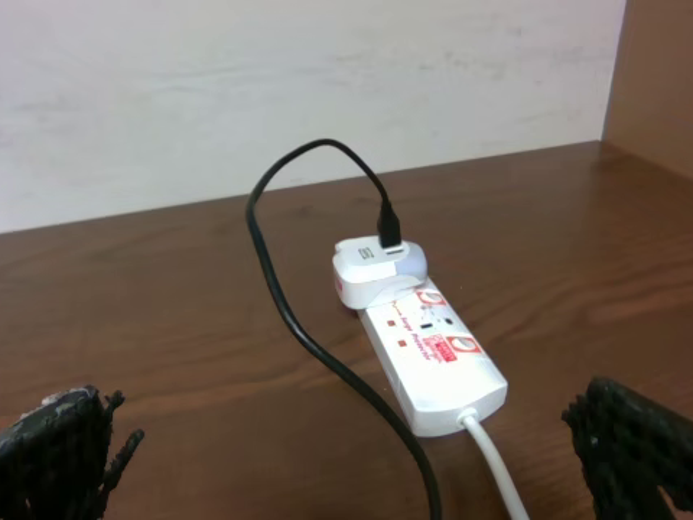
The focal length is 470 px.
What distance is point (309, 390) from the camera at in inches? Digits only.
12.5
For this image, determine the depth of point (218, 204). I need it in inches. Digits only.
23.2
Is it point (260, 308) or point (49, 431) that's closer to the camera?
point (49, 431)
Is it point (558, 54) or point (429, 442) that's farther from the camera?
point (558, 54)
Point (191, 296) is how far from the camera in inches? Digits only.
16.6
